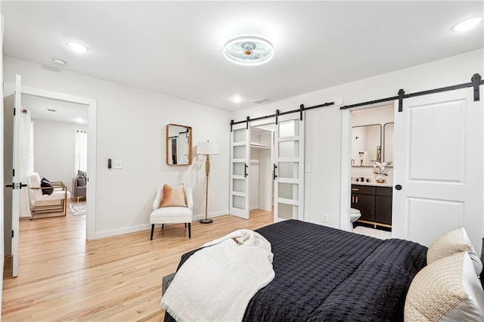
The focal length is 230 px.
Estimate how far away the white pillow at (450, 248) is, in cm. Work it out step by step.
Edge pixels: (426, 261), (481, 261)
Physical span ≈ 32.1 cm
Span in pixels = 481 − 426 = 55 px
Depth = focal length × physical span / span in pixels = 230 × 32.1 / 55 = 134.2 cm
